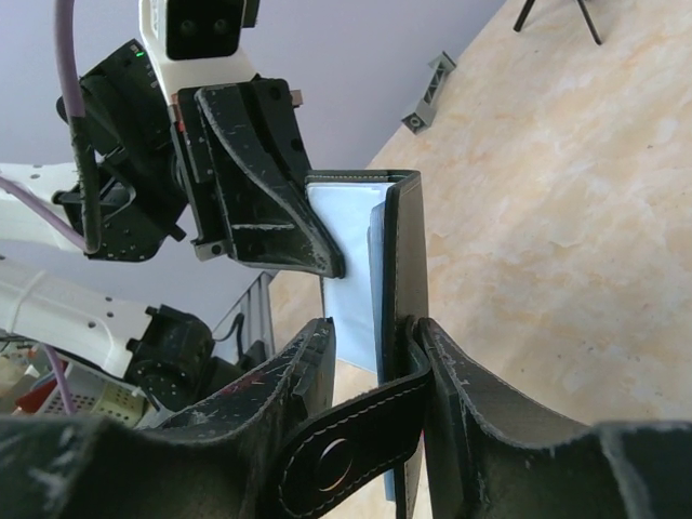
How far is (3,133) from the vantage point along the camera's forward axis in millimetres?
687

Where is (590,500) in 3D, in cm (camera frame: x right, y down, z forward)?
(1.9, 1.8, 3.4)

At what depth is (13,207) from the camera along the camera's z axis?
1.231ft

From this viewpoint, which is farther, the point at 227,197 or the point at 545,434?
the point at 227,197

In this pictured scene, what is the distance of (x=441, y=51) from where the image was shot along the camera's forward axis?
73.7 centimetres

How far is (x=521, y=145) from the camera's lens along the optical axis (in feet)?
1.422

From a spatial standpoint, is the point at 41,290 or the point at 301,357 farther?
the point at 41,290

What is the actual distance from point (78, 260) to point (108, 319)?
0.350 m

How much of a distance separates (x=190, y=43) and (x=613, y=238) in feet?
0.912

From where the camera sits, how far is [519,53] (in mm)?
549

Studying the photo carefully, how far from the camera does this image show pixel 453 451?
3.03 inches

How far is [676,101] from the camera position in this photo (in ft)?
1.018

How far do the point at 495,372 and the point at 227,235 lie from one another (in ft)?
0.633

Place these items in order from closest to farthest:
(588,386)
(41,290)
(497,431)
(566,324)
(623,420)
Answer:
1. (497,431)
2. (623,420)
3. (588,386)
4. (566,324)
5. (41,290)

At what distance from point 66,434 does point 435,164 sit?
0.550 m

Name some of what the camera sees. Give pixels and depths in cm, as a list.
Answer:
- strap (371, 427): 9.4 cm

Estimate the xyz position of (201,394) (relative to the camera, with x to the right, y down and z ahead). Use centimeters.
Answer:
(-15.5, 14.6, 51.9)

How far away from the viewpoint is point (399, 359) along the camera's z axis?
5.13 inches
